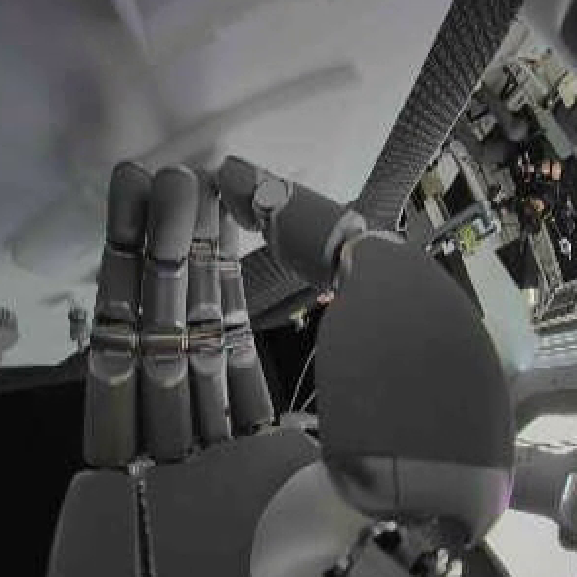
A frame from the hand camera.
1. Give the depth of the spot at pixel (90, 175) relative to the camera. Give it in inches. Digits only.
3.3
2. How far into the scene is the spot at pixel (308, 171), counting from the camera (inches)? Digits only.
6.8
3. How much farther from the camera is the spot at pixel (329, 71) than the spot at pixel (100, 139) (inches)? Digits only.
1.1
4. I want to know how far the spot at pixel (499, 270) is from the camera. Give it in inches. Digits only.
111.9
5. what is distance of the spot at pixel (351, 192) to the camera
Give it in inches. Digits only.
10.1
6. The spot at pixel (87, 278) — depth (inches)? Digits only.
5.6
